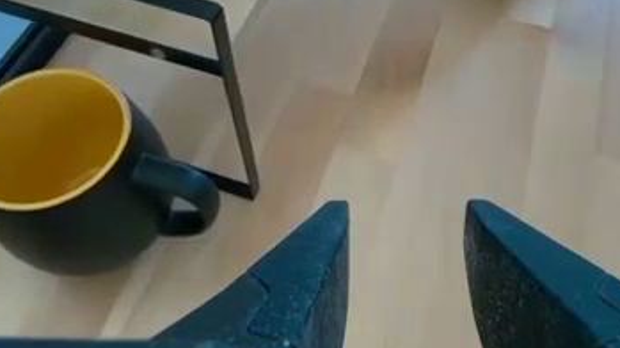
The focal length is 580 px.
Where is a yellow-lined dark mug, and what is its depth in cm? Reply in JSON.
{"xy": [59, 180], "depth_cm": 34.9}
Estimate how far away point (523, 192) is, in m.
0.410
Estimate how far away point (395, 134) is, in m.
0.432
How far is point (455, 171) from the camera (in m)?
0.417
